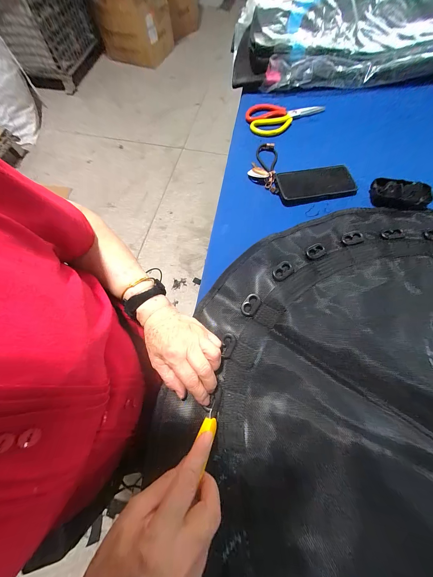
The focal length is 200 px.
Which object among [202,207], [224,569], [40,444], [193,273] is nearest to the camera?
[40,444]

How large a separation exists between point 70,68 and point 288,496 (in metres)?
2.862

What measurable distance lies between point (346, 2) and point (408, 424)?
121.7 cm

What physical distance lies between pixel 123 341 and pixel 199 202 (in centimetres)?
129.9

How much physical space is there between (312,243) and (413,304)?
0.192 meters

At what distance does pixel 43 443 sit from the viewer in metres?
0.150

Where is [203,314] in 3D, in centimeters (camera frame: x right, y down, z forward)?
(-2.2, 4.5, 34.2)

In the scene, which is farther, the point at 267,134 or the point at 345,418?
the point at 267,134

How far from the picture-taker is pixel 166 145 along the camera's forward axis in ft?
5.354

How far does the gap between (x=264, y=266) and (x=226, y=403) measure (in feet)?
0.750

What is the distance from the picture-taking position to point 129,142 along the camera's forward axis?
1.685m

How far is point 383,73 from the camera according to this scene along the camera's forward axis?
0.546m

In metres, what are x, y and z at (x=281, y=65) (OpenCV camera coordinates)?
(0.180, -0.612, 0.553)

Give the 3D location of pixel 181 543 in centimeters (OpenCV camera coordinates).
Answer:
(-3.0, 22.1, 17.5)

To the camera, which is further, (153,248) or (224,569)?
(153,248)

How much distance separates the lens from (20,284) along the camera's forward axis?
0.157 meters

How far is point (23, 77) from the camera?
4.850 feet

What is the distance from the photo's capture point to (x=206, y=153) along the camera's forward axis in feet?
5.439

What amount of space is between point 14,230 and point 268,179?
43.7 centimetres

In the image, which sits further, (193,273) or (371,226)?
(193,273)

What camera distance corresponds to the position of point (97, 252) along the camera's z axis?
0.319 metres

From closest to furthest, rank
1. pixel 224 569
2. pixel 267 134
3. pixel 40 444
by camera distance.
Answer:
pixel 40 444 < pixel 224 569 < pixel 267 134

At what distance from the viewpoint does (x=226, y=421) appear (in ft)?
0.948
